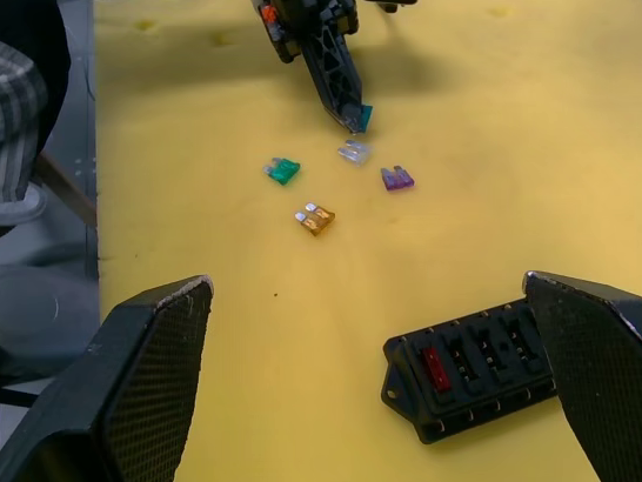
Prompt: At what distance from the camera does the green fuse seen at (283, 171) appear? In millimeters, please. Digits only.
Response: 294

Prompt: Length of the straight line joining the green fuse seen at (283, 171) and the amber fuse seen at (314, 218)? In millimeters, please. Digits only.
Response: 41

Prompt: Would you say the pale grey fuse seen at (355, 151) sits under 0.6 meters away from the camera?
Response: yes

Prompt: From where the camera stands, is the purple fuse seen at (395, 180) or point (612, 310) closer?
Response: point (612, 310)

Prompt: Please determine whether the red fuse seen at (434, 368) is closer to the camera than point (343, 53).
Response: yes

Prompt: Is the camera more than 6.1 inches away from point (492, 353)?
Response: yes

